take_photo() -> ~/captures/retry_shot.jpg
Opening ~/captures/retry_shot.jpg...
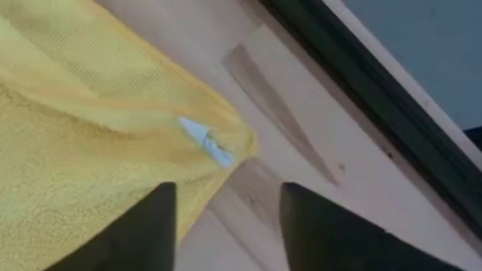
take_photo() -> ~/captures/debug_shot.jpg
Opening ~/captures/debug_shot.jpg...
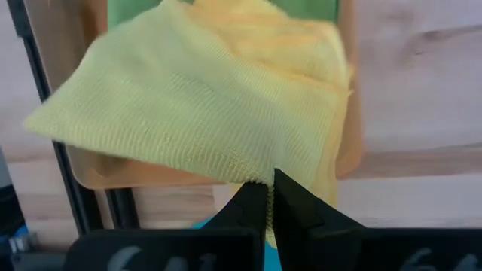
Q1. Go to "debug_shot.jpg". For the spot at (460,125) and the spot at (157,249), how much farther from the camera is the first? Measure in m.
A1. 0.182

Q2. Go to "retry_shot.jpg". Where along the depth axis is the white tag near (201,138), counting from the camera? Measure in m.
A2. 0.221

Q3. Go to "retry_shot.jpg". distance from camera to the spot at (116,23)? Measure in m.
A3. 0.232

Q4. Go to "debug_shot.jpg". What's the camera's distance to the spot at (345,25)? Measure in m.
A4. 0.218

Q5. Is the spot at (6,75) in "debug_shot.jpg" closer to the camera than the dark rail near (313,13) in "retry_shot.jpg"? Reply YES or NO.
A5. NO

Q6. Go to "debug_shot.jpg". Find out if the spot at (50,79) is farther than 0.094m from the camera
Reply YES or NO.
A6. YES

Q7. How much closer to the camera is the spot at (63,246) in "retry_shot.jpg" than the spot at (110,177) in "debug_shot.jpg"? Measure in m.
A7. 0.038

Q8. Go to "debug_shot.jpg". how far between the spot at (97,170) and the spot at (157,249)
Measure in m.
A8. 0.244

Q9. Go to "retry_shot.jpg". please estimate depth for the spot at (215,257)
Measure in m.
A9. 0.225

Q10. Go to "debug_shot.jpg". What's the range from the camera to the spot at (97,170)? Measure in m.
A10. 0.240

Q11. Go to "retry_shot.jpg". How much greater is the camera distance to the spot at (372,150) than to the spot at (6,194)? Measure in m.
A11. 0.064

